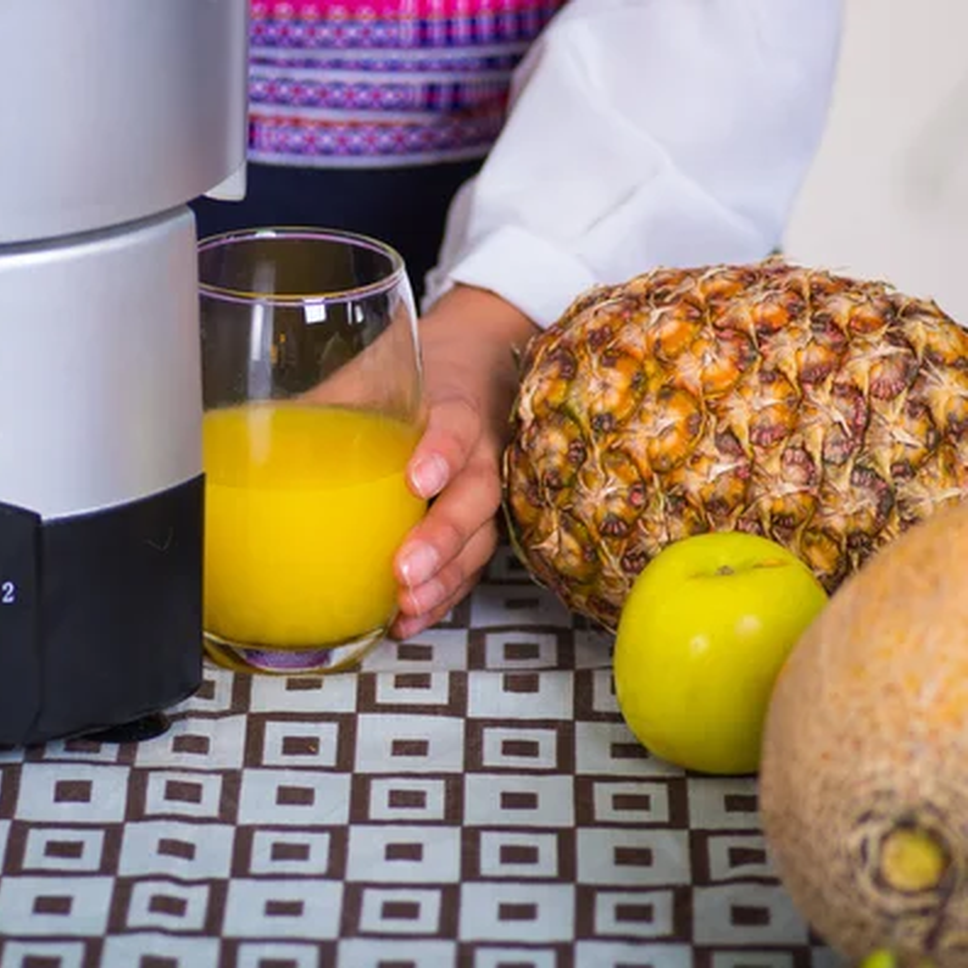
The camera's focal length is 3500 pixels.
Input: the depth at the orange juice at column 303, row 523? Reply in plain English.
Output: Its depth is about 994 millimetres.
Input: What's the depth to the green apple at column 710, row 647? Reply in plain English.
Output: 942 millimetres, roughly.
Input: For the log: distance between the green apple at column 710, row 647 and the orange juice at column 303, row 523? Reply in plain English.
Output: Roughly 125 millimetres in a straight line.
Input: What distance is the drinking glass at column 306, row 442 from the camera at? Reply in plain English.
Output: I'd say 998 millimetres.
Input: depth from camera for the spot at pixel column 42, row 574
Reply in plain English.
Output: It's roughly 930 millimetres from the lens.
